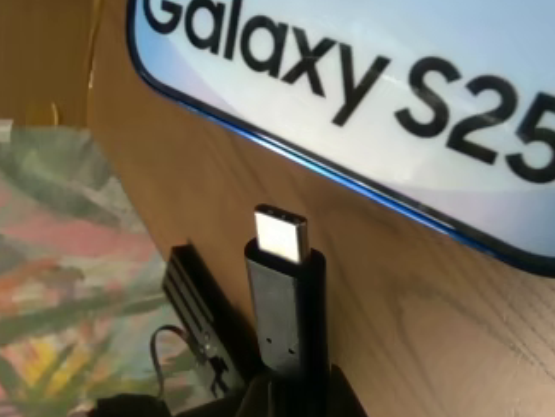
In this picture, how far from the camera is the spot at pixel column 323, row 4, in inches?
About 2.5 inches.
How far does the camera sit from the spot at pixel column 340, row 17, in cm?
6.3 centimeters, roughly.
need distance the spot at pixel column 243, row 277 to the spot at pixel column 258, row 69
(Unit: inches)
Looks like 17.7 inches.
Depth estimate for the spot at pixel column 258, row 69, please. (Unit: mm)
The camera is 72 millimeters from the spot at pixel column 258, row 69.
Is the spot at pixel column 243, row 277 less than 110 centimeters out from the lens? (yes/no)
yes
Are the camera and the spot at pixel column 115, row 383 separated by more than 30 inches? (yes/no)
yes
